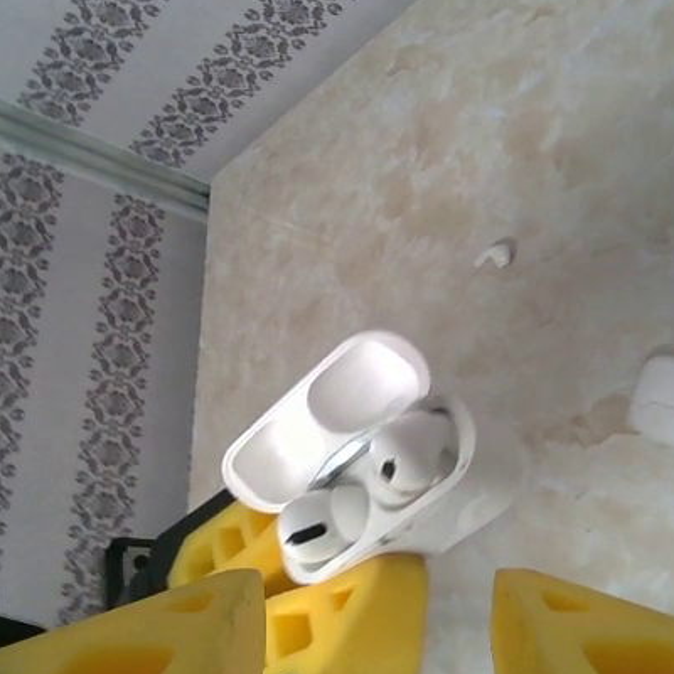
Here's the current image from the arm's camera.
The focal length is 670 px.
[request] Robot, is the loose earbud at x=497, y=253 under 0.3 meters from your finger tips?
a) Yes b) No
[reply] b)
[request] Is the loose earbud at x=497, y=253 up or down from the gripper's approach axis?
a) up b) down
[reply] b)
